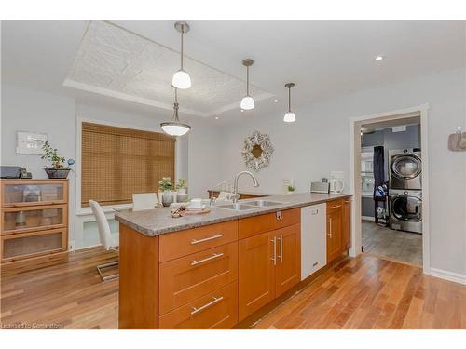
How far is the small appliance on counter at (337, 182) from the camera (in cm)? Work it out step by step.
Edge pixels: (336, 171), (336, 193)
Real size ≈ 34.1 cm
Size in the image = 193 - 171 = 22 px
Focal length ≈ 220 px
Distance from the camera = focal length · real size / size in the image = 220 · 34.1 / 22 = 341.0 cm
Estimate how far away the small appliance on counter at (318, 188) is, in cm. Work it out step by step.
Edge pixels: (310, 186), (330, 187)
Real size ≈ 31.0 cm
Size in the image = √((330 - 310)² + (187 - 186)²) = 20 px
Distance from the camera = focal length · real size / size in the image = 220 · 31.0 / 20 = 341.0 cm
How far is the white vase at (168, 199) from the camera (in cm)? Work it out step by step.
Edge pixels: (167, 190), (167, 206)
Real size ≈ 21.4 cm
Size in the image = 206 - 190 = 16 px
Distance from the camera = focal length · real size / size in the image = 220 · 21.4 / 16 = 294.2 cm
